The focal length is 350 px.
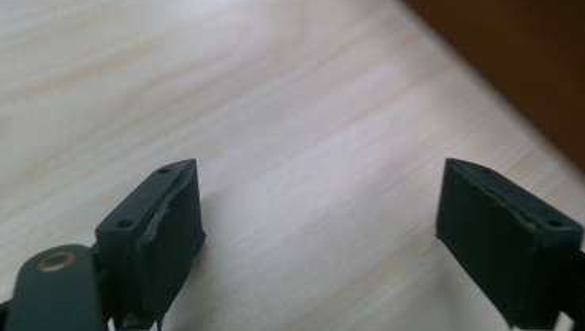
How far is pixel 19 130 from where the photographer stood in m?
0.119

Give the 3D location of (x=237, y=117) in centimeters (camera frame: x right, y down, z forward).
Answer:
(-2.1, -1.8, 12.9)

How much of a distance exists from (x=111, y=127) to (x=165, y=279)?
0.078 m

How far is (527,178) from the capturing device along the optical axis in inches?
5.04

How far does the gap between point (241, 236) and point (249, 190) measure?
0.052 ft

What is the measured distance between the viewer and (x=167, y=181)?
2.94 inches

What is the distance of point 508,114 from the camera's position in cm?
13.9

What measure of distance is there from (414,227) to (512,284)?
4.6 centimetres

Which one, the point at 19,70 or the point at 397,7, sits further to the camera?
the point at 397,7

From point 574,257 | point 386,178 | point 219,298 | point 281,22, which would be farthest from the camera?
point 281,22

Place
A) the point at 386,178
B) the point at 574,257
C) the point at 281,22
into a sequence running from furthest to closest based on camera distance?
1. the point at 281,22
2. the point at 386,178
3. the point at 574,257

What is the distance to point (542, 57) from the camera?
0.391 feet

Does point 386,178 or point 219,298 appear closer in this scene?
point 219,298

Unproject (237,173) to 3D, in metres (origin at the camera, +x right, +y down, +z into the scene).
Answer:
(-0.019, 0.003, 0.119)

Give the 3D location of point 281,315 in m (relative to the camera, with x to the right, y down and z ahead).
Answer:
(-0.003, 0.044, 0.102)

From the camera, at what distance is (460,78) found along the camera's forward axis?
146 mm

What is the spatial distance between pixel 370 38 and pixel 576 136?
0.085 meters

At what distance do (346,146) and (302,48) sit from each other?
0.049 metres

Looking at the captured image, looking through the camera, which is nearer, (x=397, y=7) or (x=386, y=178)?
(x=386, y=178)

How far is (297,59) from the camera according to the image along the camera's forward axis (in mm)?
143

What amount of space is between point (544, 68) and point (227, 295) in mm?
131

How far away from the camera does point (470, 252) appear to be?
3.33 inches

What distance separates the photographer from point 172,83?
0.435 ft
